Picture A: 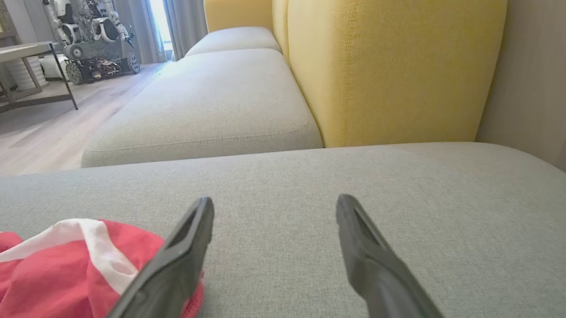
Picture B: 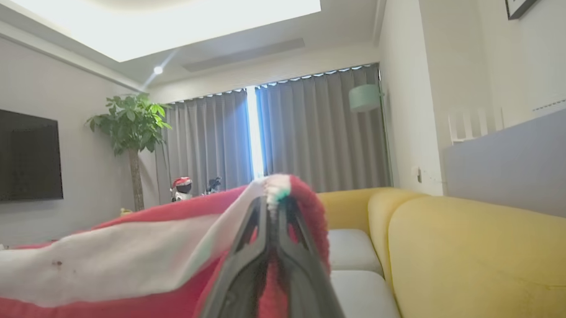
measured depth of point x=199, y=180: 157.5 in.
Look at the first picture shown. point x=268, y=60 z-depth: 49.7 in.
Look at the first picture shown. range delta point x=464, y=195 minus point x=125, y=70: -109.5 in.
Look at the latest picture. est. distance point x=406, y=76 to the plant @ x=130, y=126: 110.0 in.
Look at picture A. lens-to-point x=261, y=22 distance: 108.5 in.
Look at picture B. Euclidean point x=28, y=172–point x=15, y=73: 35.2 in.
